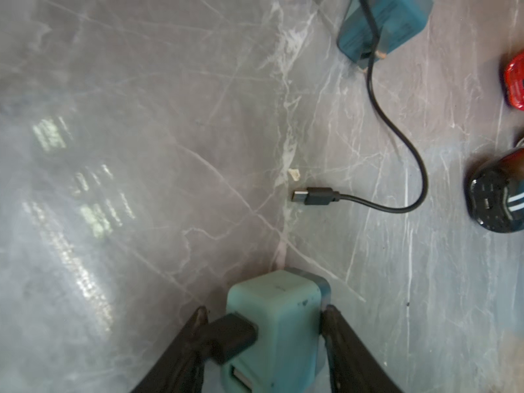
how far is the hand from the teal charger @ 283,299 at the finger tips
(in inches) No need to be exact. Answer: Around 1 inch to the teal charger @ 283,299.
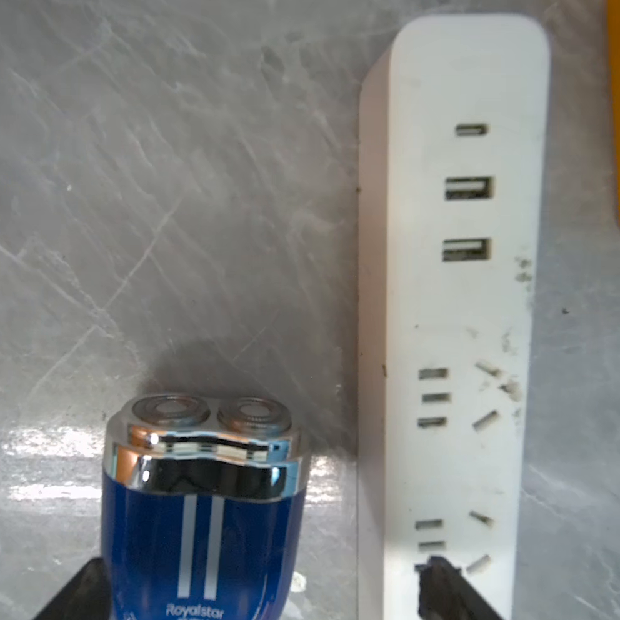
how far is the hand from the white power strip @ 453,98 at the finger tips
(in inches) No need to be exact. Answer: Around 5 inches to the white power strip @ 453,98.
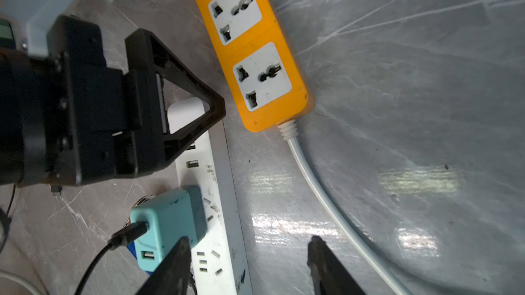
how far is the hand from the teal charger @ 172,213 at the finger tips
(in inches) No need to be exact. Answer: Around 3 inches to the teal charger @ 172,213.
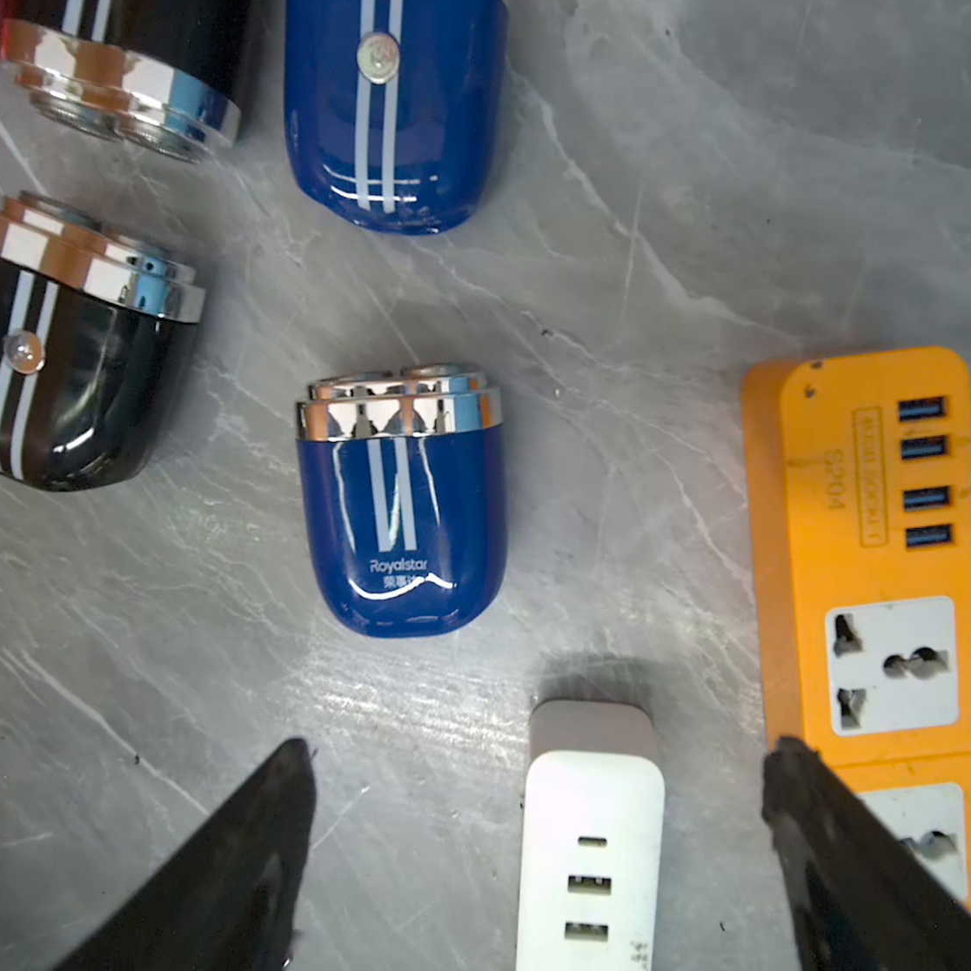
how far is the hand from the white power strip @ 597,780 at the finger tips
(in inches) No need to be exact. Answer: Around 3 inches to the white power strip @ 597,780.
